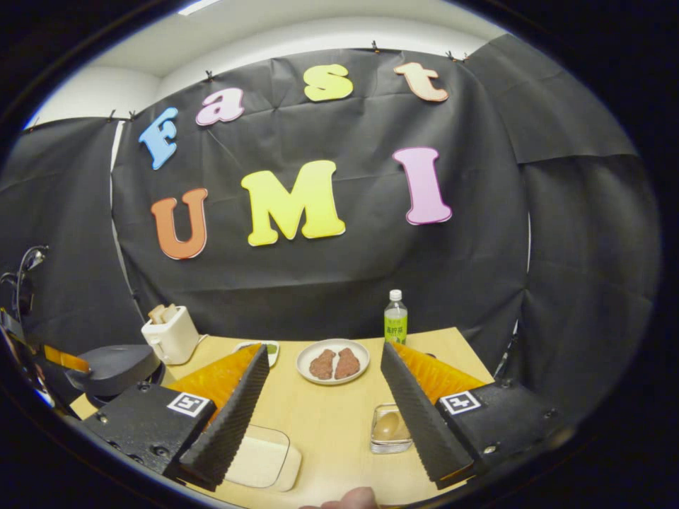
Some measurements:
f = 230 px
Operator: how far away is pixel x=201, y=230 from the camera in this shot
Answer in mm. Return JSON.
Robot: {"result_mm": 755}
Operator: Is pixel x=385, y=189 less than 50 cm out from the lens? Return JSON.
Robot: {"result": false}
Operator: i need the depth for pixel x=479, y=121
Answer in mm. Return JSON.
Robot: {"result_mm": 632}
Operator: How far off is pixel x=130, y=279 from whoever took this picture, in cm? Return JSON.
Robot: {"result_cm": 70.2}
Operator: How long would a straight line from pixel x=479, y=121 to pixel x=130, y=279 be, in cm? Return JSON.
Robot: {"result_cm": 172.5}
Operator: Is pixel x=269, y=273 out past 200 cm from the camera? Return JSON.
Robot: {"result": false}
